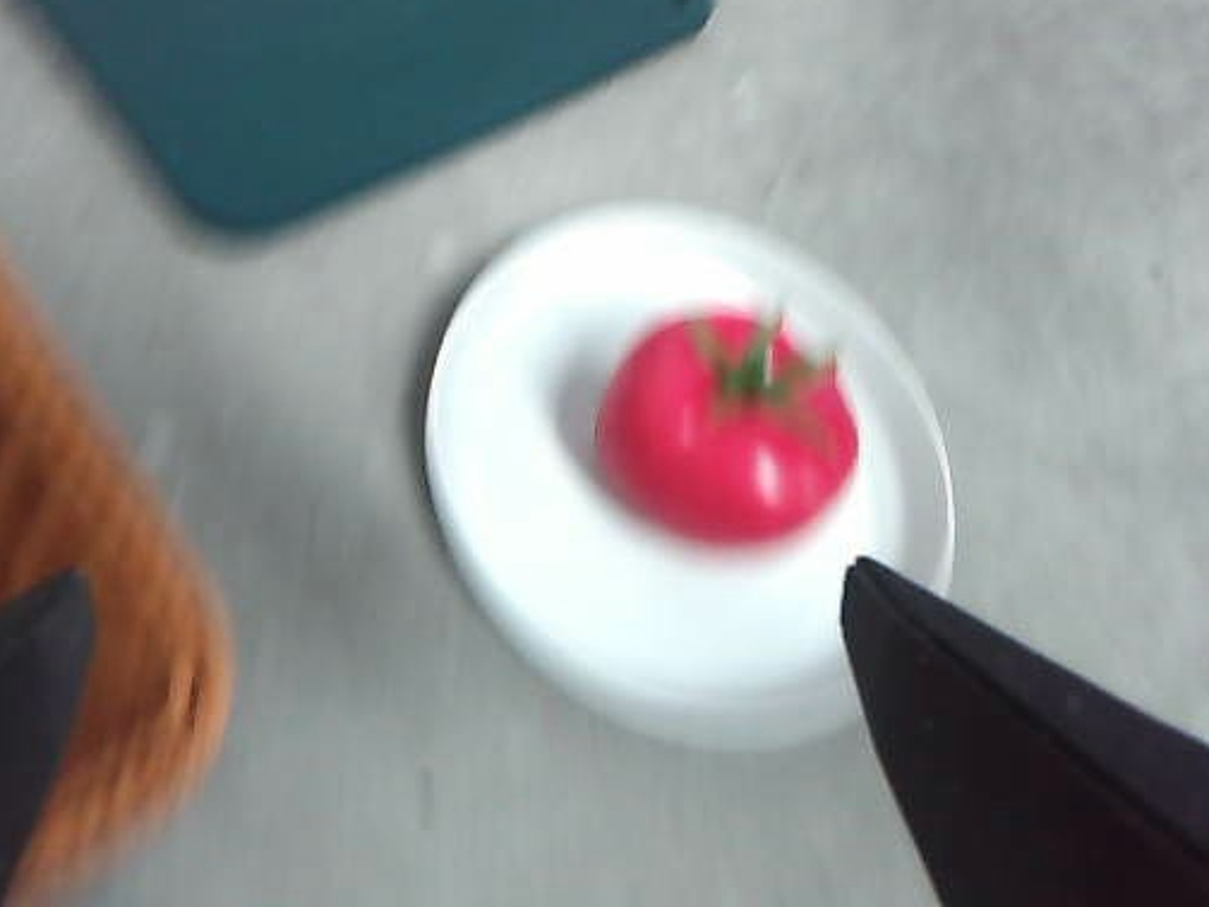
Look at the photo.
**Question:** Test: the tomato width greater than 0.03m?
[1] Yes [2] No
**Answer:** 1

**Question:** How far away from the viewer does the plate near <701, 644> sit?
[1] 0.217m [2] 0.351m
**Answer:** 2

